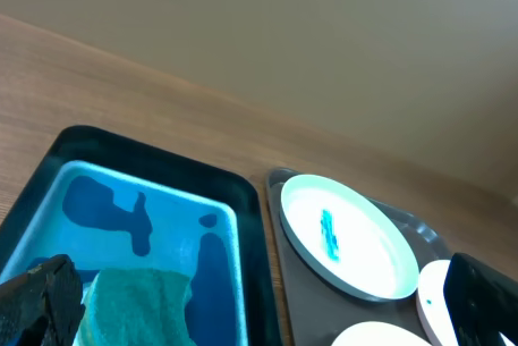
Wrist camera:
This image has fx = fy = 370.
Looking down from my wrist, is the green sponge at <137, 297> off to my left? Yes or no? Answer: yes
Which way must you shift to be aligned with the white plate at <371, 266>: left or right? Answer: right
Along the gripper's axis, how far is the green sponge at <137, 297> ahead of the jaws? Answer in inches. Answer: 3.7
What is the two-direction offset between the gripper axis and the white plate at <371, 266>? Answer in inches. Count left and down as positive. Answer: (-4.9, 9.5)
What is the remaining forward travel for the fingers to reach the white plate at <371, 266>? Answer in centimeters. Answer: 24.8
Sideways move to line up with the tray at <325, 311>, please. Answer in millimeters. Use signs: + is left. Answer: -59
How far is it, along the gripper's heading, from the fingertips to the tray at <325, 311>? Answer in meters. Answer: 0.165
